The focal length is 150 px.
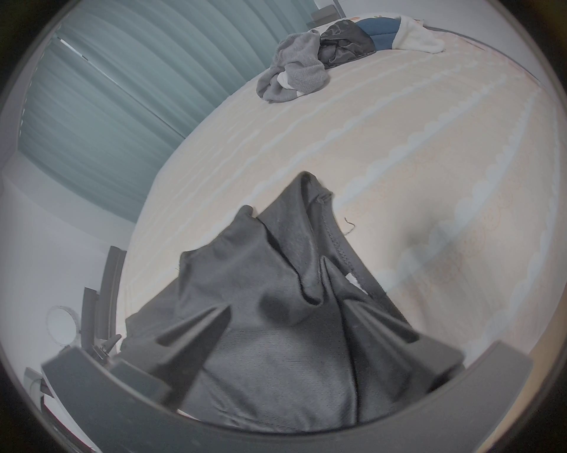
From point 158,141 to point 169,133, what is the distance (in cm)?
15.7

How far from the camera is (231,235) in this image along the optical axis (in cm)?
15.9

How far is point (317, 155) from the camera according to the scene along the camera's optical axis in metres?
0.161

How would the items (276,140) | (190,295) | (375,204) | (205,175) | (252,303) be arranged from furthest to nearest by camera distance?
(205,175) → (276,140) → (190,295) → (252,303) → (375,204)

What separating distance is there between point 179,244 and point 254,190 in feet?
0.622

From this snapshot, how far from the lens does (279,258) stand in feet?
0.447

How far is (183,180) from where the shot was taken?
409 mm

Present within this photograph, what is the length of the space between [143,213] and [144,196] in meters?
1.270

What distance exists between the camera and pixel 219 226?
20.2 cm

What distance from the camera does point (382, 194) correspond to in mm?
109

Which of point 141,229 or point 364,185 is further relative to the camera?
point 141,229

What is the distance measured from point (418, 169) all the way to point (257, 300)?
0.600 ft

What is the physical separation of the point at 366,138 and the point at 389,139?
0.079 feet

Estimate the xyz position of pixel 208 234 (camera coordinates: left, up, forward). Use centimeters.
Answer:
(10.9, -1.1, 21.1)

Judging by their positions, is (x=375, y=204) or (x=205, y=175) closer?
(x=375, y=204)

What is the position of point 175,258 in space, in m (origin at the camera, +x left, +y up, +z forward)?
(0.199, -0.059, 0.245)

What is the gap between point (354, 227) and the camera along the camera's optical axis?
4.45 inches

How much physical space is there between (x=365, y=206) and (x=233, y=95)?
1.138 m

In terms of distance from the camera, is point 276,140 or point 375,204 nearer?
point 375,204

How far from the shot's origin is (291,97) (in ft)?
0.840

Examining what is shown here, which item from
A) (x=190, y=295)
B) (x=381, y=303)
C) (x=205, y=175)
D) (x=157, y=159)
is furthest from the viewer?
(x=157, y=159)

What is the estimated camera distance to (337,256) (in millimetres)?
108

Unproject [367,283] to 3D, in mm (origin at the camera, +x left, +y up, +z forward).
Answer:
(-56, -38, 91)
